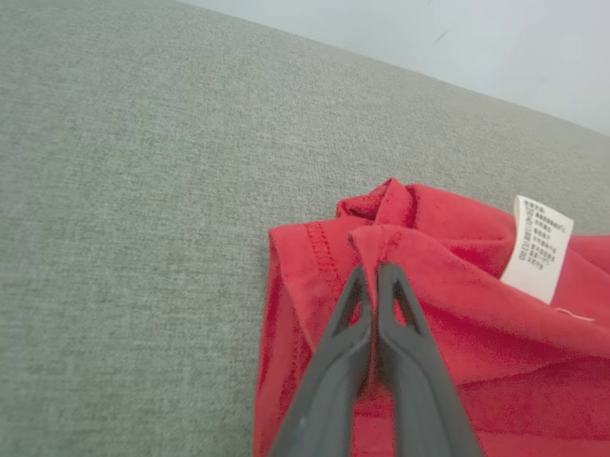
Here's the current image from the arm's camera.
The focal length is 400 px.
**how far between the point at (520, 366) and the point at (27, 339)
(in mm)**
159 mm

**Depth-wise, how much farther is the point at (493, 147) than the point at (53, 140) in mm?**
108 mm

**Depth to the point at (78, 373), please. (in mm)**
115 mm

